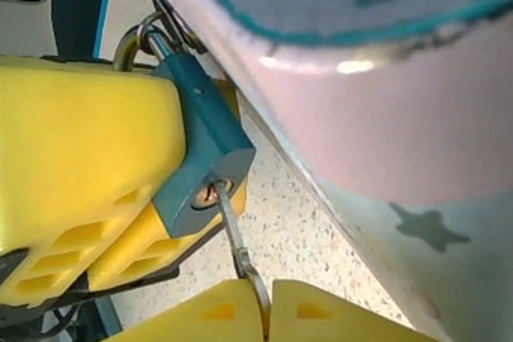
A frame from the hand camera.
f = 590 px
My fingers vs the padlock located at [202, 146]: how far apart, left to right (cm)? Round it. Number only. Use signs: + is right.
-1

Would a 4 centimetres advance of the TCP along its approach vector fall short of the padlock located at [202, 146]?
no

